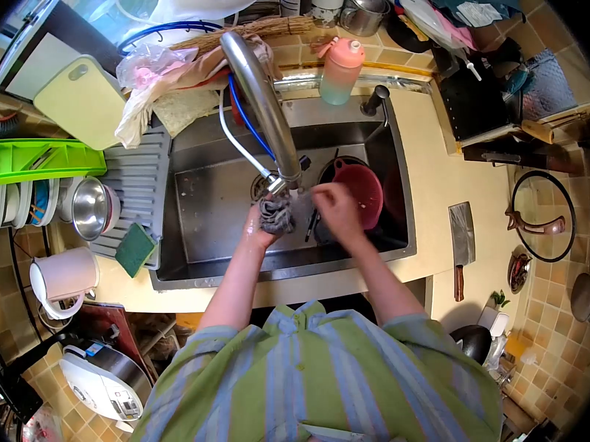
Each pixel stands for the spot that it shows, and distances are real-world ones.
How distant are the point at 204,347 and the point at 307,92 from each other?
601mm

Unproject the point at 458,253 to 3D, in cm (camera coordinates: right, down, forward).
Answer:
(49.9, 9.4, 55.6)

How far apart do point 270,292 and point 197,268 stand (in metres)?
0.325

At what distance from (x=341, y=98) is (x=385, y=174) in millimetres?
282

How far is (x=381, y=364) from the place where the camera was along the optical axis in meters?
0.246

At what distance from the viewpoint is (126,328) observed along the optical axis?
1.677 ft

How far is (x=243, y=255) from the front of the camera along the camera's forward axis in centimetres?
44.2

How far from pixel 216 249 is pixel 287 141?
614 mm

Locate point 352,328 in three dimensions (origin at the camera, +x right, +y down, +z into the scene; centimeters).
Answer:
(9.4, 17.2, 32.9)

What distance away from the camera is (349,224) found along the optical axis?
41.9 cm

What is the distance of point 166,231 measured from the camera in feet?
2.142

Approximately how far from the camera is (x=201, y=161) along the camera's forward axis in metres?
0.744

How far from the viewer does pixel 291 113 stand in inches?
21.51

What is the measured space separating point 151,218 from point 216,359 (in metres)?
0.423

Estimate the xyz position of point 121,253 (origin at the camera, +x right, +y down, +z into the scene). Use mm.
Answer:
(-471, 86, 483)

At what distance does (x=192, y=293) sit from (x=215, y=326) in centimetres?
23.0

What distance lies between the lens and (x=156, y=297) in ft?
1.777

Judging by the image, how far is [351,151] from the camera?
734 mm
